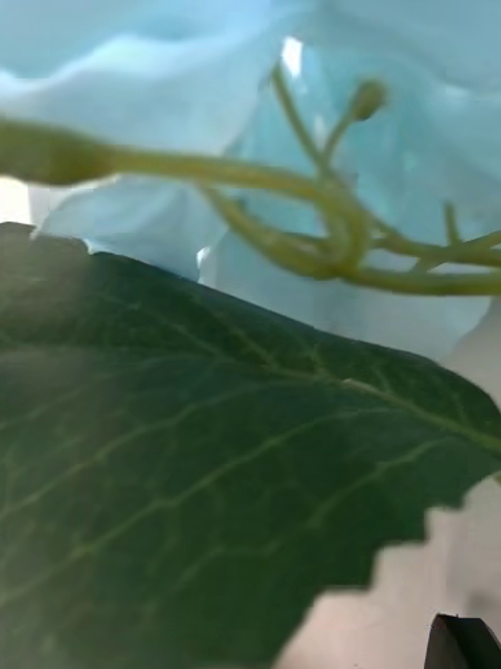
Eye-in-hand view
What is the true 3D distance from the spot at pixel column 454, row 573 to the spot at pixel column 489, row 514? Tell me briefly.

That's roughly 1.5 cm.

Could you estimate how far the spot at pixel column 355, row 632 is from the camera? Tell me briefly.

12.0 cm from the camera.

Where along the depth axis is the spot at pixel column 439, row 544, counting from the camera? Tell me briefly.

11.4 cm or so.

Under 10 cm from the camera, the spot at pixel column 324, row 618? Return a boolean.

False

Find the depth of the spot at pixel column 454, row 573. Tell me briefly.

About 11.3 cm.

